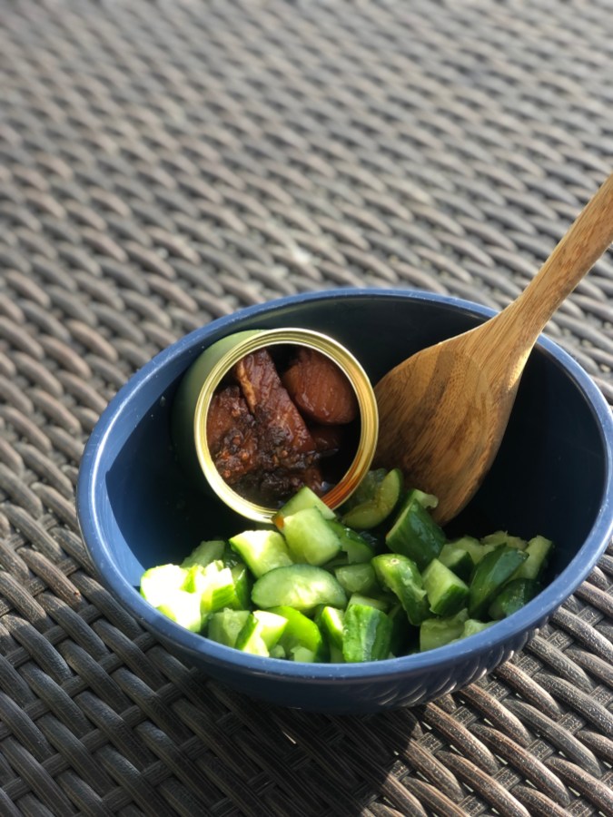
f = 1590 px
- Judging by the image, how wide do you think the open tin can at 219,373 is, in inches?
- ~2.8 inches
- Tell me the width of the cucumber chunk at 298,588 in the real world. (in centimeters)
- ~1.6 centimeters
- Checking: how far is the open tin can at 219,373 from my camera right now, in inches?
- ~23.3 inches
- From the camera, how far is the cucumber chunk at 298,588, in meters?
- ~0.556 meters
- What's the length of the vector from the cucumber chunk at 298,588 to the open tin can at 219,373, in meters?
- ~0.089 meters
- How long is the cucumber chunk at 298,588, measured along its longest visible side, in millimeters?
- ~32 millimeters
